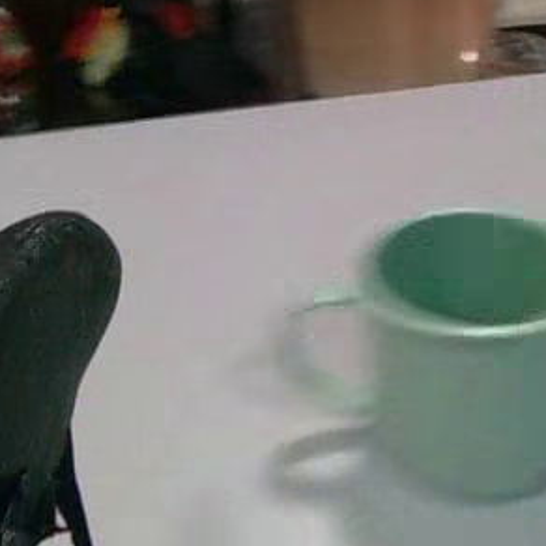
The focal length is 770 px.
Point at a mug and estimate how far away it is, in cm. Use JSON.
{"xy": [472, 346], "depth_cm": 26.7}
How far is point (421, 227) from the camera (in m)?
0.313
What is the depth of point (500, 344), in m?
0.263
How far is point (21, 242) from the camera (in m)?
0.081
